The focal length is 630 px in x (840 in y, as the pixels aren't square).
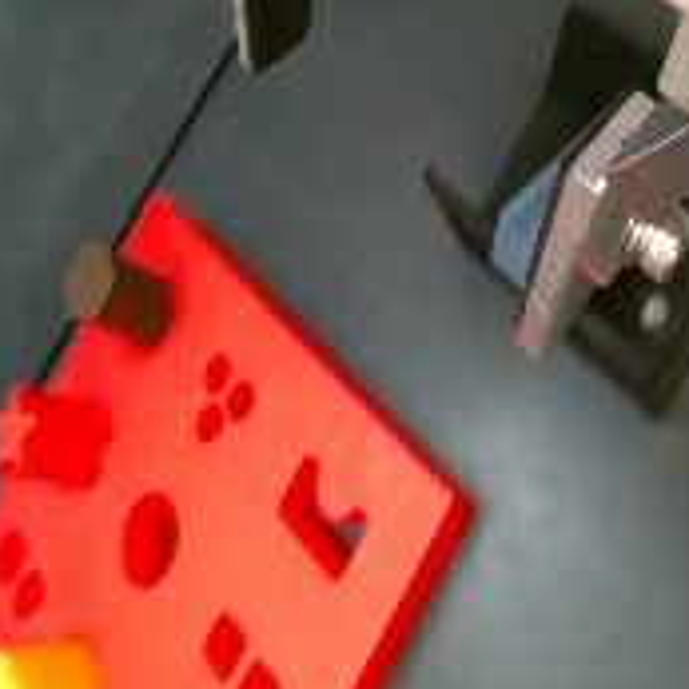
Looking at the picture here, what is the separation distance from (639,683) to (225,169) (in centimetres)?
32.8

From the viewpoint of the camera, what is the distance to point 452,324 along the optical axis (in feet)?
1.12

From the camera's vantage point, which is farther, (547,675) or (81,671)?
(81,671)

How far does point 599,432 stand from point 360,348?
132mm

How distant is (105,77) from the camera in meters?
0.42

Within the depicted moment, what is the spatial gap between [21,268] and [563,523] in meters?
0.37

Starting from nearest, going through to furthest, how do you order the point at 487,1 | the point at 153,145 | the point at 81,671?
the point at 81,671
the point at 487,1
the point at 153,145

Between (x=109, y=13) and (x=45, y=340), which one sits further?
(x=45, y=340)

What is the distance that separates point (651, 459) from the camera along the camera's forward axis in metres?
0.29

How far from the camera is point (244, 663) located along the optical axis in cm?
30.4

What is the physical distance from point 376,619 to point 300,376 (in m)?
0.09

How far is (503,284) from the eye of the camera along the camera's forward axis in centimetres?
32.9

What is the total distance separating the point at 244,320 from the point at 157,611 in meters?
0.12

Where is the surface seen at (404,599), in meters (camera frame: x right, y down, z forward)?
(0.027, 0.085, 0.285)

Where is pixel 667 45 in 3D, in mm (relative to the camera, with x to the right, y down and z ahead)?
(171, -118, 317)

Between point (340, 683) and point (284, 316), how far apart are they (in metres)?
0.15

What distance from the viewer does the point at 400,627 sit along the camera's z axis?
11.86 inches

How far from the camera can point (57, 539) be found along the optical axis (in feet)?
1.20

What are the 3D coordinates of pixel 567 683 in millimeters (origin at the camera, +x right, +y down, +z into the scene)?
(103, 116, 292)

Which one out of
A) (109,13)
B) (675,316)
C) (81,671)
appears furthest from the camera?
(109,13)

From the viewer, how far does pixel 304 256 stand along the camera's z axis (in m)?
0.39

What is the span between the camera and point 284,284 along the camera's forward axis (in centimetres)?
39.0
